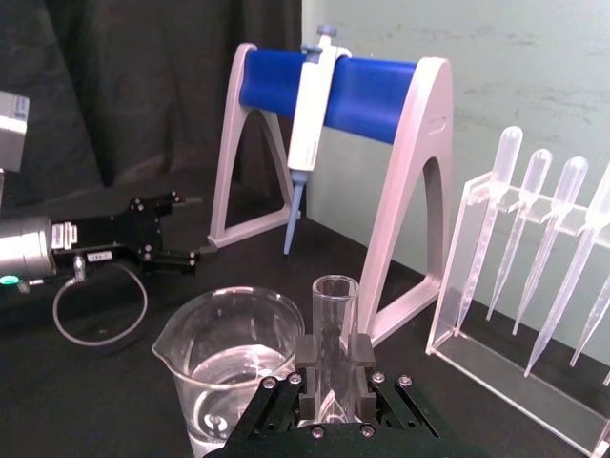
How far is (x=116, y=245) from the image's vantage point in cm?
36.4

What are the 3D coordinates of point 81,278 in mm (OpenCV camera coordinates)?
(-205, 45, 343)

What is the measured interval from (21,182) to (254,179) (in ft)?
1.661

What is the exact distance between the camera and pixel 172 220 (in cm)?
64.1

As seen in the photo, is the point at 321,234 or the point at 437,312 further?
the point at 321,234

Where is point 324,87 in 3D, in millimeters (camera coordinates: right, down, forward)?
(19, -137, 360)

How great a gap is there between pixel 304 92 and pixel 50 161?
1.846 ft

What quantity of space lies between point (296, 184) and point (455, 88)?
1.485 ft

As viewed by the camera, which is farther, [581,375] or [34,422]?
[581,375]

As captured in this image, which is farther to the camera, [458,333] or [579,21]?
[579,21]

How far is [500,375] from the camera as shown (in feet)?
1.163

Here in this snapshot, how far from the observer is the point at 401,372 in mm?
366

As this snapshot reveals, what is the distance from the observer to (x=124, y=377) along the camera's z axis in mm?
365

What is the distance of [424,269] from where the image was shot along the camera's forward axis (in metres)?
0.876

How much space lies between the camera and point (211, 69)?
794 millimetres

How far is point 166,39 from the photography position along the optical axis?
73.0 centimetres

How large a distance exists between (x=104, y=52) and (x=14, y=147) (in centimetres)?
52.3

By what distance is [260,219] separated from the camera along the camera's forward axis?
2.065 ft

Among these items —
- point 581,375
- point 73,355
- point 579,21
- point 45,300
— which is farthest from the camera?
point 579,21

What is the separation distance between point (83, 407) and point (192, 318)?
0.548 ft

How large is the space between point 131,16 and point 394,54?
504mm

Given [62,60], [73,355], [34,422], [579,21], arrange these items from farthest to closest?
[62,60]
[579,21]
[73,355]
[34,422]

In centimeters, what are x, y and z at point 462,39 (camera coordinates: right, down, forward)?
(27.4, -32.9, 64.4)
